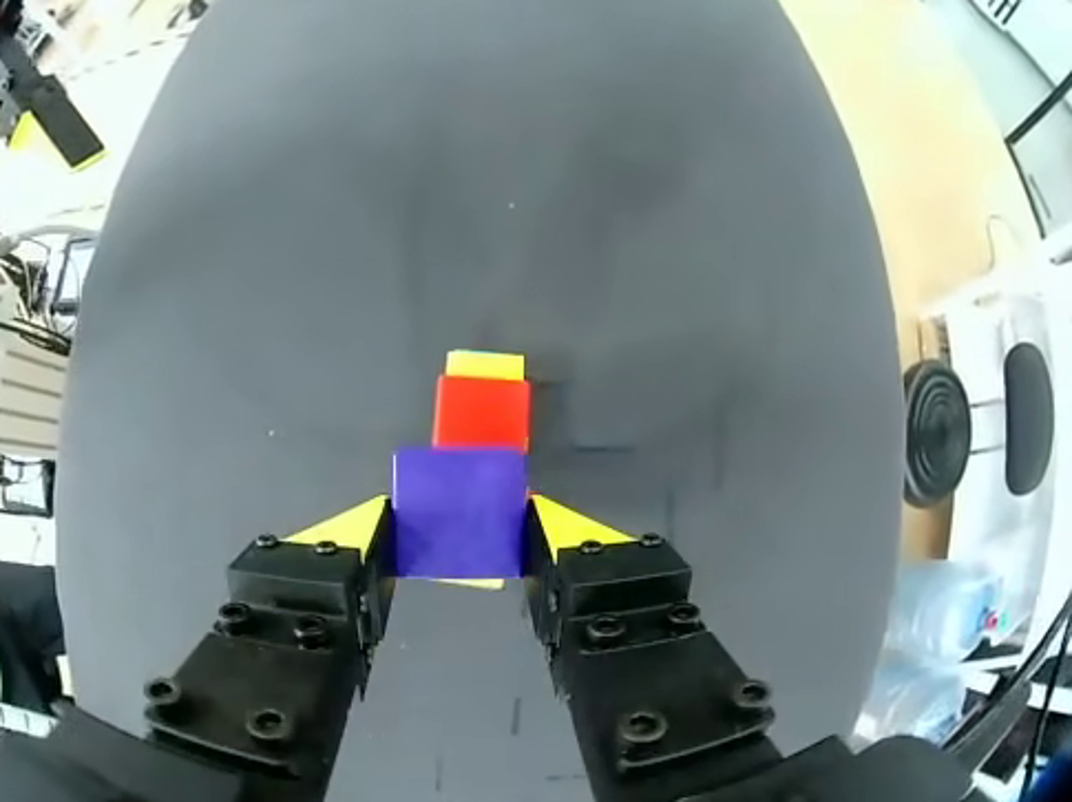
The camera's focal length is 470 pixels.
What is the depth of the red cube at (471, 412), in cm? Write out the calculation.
Real size ≈ 2.9 cm
Edges: (436, 411), (529, 416)
Size in pixels = √((529 - 436)² + (416 - 411)²) = 93 px
Depth = focal length × real size / size in pixels = 470 × 2.9 / 93 = 14.7 cm
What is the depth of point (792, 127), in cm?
30.3
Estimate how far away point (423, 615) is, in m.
0.233
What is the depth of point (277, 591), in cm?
6.1
